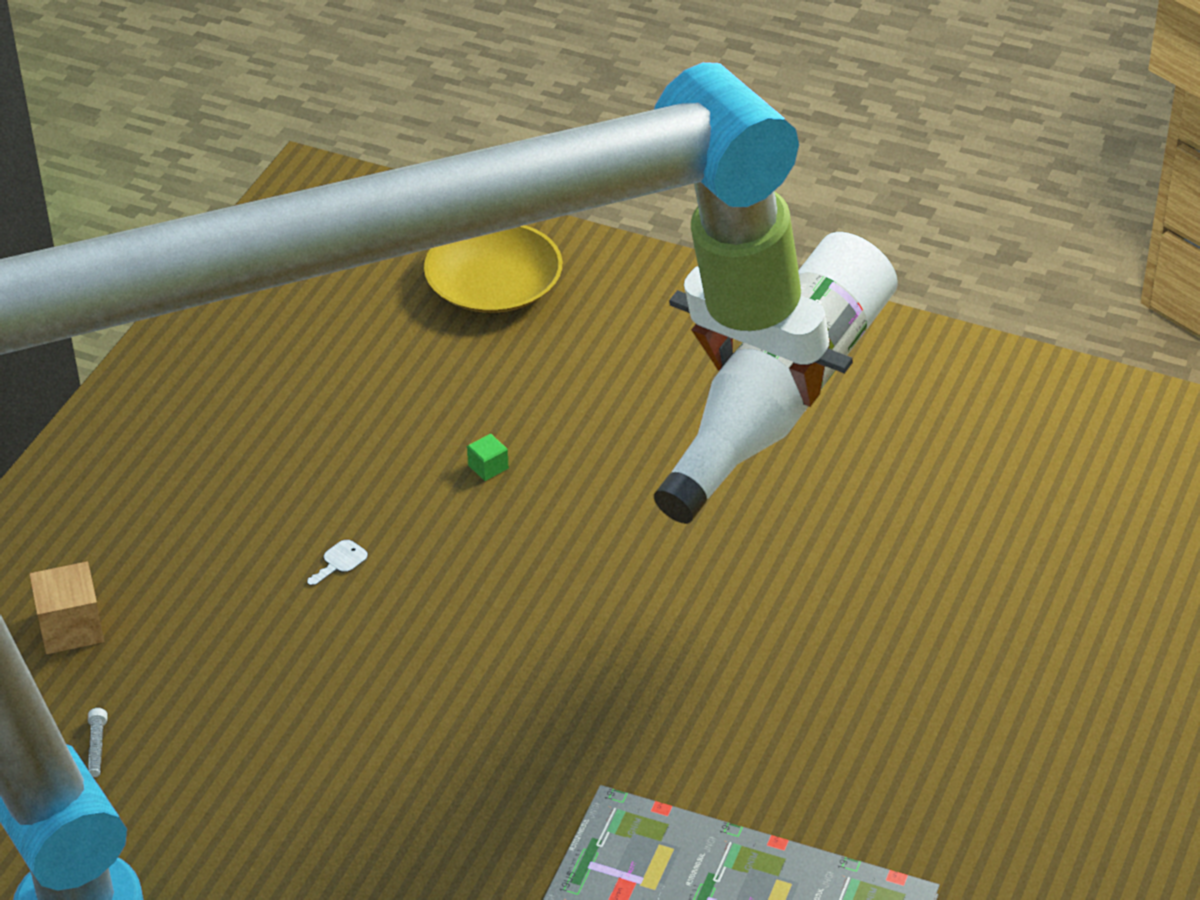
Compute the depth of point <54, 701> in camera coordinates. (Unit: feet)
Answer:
It's about 6.2 ft away.
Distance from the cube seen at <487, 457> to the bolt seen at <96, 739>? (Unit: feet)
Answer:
They're about 1.2 ft apart.
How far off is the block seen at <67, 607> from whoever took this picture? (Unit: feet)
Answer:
That's 6.2 ft.
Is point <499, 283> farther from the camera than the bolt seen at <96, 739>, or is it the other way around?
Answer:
Point <499, 283>, by depth.
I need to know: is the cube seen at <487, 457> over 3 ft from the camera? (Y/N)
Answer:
Y.
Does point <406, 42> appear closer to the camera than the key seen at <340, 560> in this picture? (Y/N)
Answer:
N.
